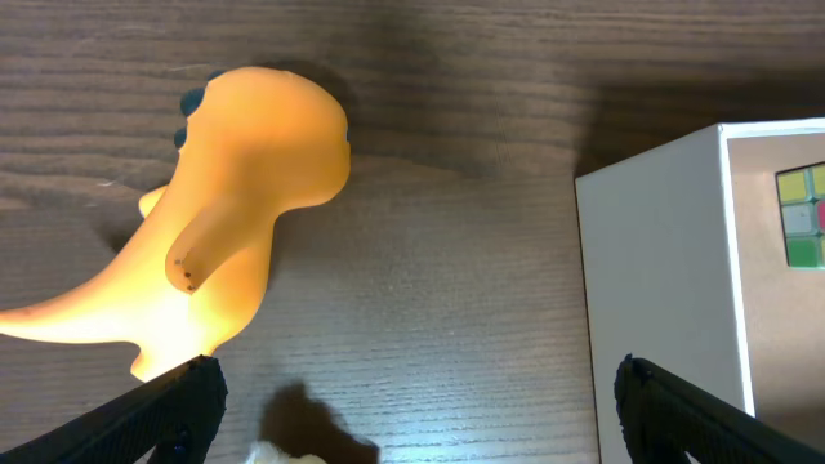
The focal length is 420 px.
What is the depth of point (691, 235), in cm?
15.4
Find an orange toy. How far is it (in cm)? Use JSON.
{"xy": [170, 300], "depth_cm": 15.5}
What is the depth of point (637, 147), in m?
0.242
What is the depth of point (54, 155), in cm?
21.0
